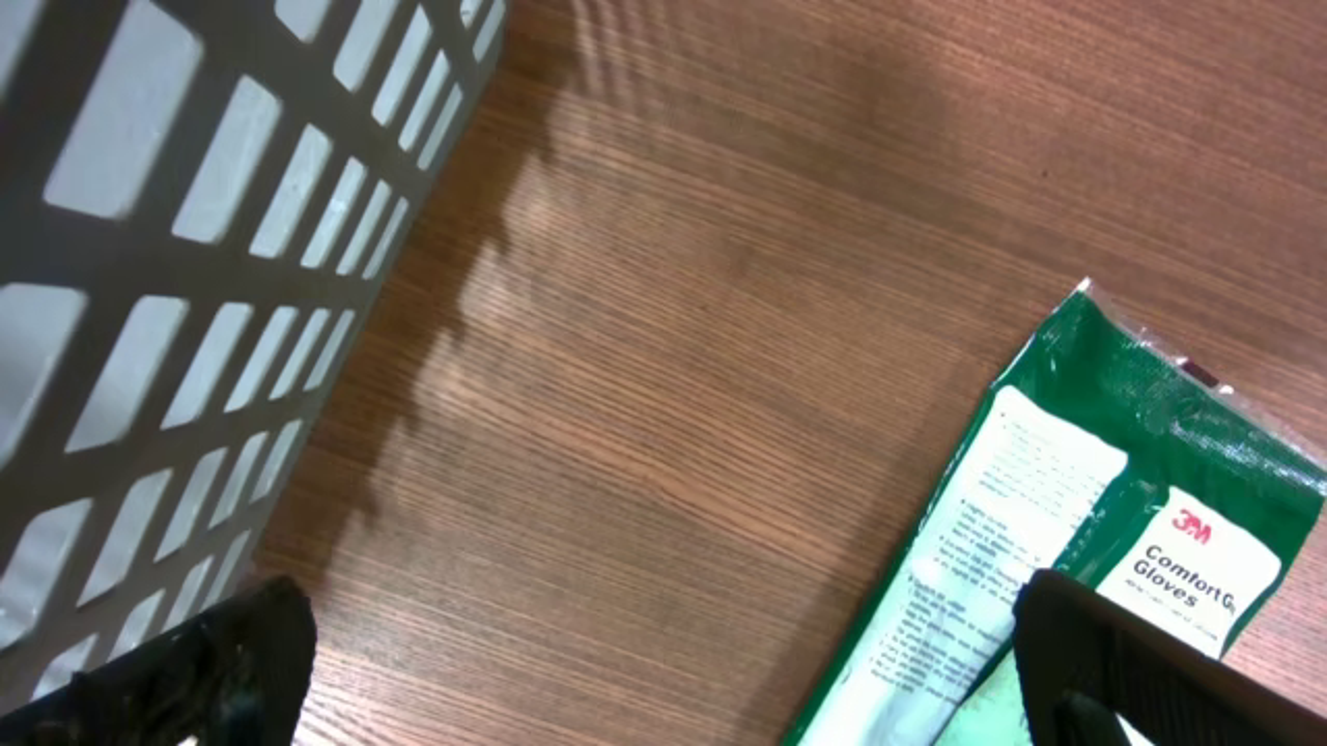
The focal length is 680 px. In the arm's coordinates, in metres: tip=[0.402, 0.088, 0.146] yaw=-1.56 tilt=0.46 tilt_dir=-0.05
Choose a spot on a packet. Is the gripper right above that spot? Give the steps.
Packet: pixel (1116, 483)
Where the gripper would land: (652, 467)
Gap right in the picture ≈ 0.170 m
Gap up in the picture ≈ -0.005 m
Picture right, in the arm's axes = (cos(yaw), sin(yaw)) = (cos(-1.56), sin(-1.56)) = (0.011, -1.000)
Picture up, in the arm's axes = (-sin(yaw), cos(yaw)) = (1.000, 0.011)
Move = gap right * picture right + gap up * picture up = 0.170 * (0.011, -1.000) + (-0.005) * (1.000, 0.011) = (-0.003, -0.170) m
Goal = tip + move = (0.402, 0.088) + (-0.003, -0.170) = (0.399, -0.082) m
Length of the move = sqrt((-0.003)^2 + (-0.170)^2) = 0.170 m
Lined up (within 0.02 m)? 0.170 >= 0.02, so no
